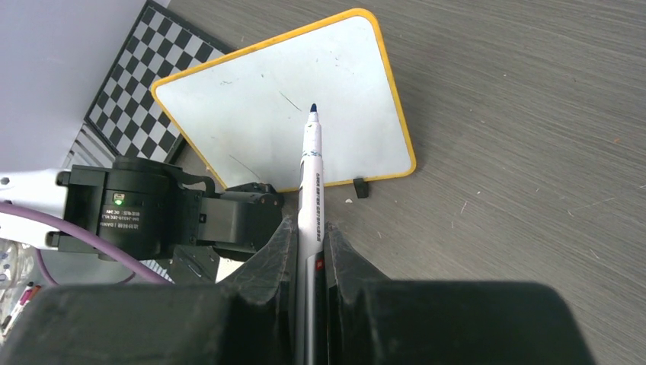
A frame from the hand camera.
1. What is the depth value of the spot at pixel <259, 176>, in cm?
50.1 cm
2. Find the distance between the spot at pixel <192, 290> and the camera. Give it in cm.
3.4 cm
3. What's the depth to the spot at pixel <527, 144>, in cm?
39.4 cm
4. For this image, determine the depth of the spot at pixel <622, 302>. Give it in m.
0.340 m
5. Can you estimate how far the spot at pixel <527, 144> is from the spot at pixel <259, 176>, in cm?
36.0 cm
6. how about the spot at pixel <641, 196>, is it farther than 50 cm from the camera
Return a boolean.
false
